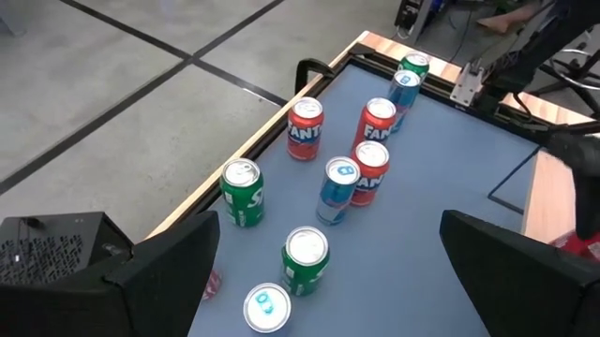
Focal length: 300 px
10 centimetres of clearance, enough for the green can located at (242, 182)?
Yes
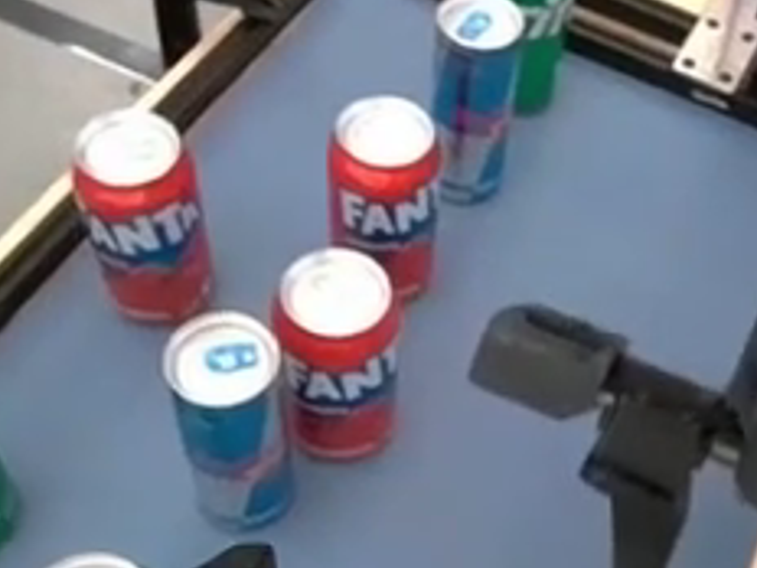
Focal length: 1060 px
11 centimetres of clearance, enough for the small blue can located at (216, 350)?
Yes
